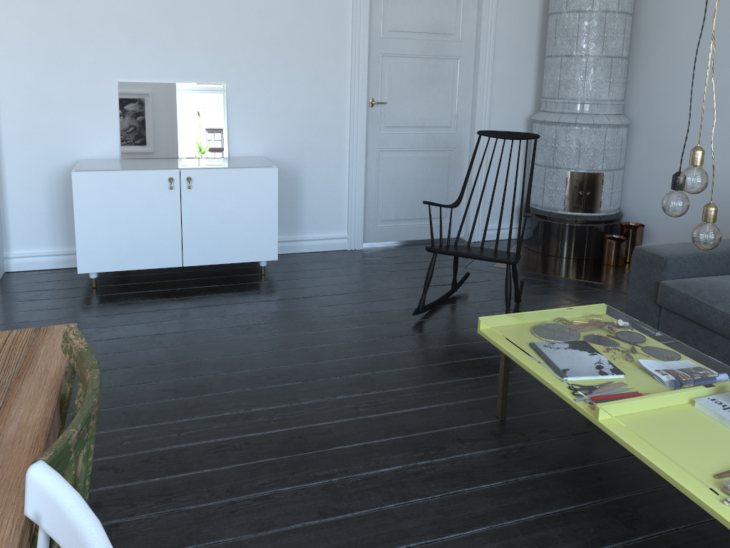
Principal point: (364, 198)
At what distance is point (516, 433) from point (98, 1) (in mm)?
3514

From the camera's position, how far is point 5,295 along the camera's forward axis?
369cm

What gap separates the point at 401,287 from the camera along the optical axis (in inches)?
158

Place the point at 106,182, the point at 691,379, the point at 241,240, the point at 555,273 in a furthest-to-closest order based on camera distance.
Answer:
the point at 691,379 > the point at 555,273 > the point at 241,240 > the point at 106,182

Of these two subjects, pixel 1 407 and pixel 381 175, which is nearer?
pixel 1 407

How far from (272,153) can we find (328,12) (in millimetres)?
1086

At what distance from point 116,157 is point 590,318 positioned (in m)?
8.85

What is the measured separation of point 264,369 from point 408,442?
2.72 feet

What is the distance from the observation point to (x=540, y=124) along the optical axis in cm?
484

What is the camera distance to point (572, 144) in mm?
4655

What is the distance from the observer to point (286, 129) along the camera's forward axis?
454cm

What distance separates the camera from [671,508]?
1980mm

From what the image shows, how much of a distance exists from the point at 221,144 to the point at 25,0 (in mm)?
1467

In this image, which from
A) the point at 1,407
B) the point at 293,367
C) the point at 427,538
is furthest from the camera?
the point at 293,367

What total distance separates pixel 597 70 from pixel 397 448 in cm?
334

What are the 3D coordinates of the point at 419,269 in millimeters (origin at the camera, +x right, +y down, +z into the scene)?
(382, 492, 4401)

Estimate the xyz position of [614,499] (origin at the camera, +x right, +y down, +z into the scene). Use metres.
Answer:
(0.80, 0.96, 2.01)

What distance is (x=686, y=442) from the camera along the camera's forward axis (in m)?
9.59

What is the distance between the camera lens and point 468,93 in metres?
5.02

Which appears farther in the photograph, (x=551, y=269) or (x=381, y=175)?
(x=381, y=175)

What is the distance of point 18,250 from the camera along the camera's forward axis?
4110mm

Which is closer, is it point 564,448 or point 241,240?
point 564,448

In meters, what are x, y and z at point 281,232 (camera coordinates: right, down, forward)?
(-0.62, 0.25, 4.67)
